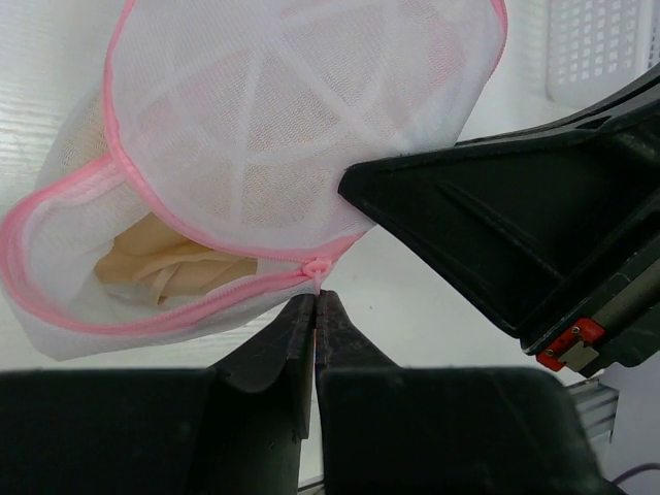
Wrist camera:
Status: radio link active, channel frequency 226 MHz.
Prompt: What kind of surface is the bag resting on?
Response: A smooth, pale, whitish surface

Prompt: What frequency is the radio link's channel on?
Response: 226 MHz

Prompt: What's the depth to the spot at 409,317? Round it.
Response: 37 cm.

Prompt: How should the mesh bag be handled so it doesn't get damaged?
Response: Grip it gently and avoid yanking, so the thin mesh doesn't snag or tear.

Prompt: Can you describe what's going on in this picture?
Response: Dark gripper jaws are at a white mesh bag with pink trim, close to where its zipper slider sits. The bag is partly open, showing some tan fabric inside. Another black mechanical part reaches in from the right, and a white perforated container sits in the top right corner.

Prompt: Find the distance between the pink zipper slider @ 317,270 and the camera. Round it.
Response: 15 cm.

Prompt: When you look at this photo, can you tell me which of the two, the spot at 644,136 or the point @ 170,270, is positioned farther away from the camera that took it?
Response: The point @ 170,270.

